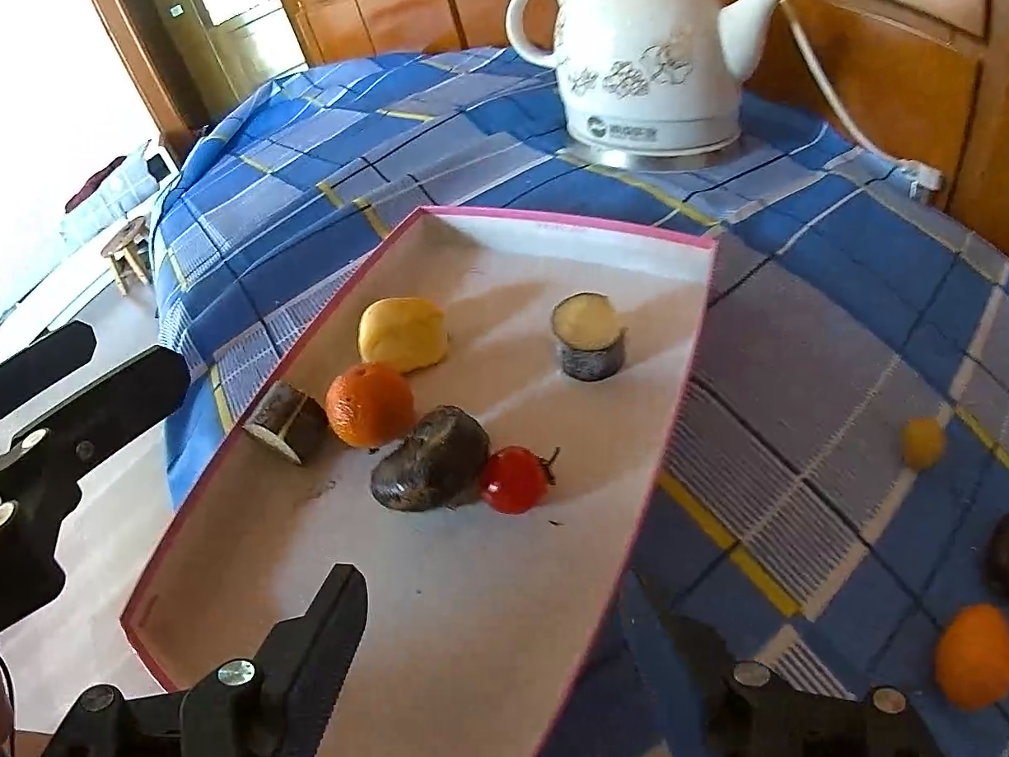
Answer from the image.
gripper aperture needed for the red tomato?
Answer: 27 millimeters
So how far away from us is the yellow fruit in this picture?
Answer: 242 millimeters
What distance is there between the white ceramic electric kettle seen at (648, 52) and the pink-rimmed white tray seen at (586, 225)?
Answer: 151 millimeters
quick check: the red tomato or the pink-rimmed white tray closer to cam?
Answer: The red tomato
How far is it from the red tomato seen at (516, 480) over to the yellow fruit seen at (405, 334)?
Answer: 102 millimeters
